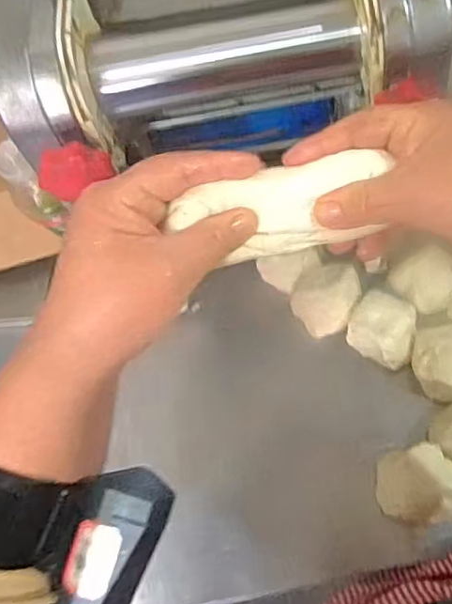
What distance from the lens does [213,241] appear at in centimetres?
27.3

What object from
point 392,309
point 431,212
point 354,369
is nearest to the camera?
point 431,212

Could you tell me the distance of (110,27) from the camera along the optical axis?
1.327 ft

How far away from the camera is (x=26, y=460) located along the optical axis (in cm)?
26.1

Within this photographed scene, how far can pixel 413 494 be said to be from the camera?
0.490m

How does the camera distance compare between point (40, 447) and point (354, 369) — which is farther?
point (354, 369)

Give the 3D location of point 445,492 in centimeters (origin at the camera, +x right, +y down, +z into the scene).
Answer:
(19.2, 16.2, 48.6)

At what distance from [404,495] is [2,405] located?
0.364 meters

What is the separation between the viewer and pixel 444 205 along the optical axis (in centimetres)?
24.9

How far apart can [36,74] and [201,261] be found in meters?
0.165

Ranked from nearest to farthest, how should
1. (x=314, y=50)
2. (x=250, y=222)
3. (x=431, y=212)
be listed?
(x=431, y=212), (x=250, y=222), (x=314, y=50)

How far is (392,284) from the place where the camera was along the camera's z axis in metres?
0.598

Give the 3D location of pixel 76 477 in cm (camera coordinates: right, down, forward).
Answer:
(-6.6, 7.8, 27.8)

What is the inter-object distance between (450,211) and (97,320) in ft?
0.548

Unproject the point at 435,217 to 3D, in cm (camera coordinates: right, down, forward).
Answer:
(10.0, -4.1, 25.4)

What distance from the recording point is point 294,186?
11.07 inches

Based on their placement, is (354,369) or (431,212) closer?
(431,212)

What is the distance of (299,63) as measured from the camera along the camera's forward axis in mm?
399

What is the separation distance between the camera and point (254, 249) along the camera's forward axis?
0.977ft

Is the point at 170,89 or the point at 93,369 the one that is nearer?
the point at 93,369

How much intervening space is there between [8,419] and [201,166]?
140mm

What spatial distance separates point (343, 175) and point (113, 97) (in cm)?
19.4

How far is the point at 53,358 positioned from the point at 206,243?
8.3 centimetres
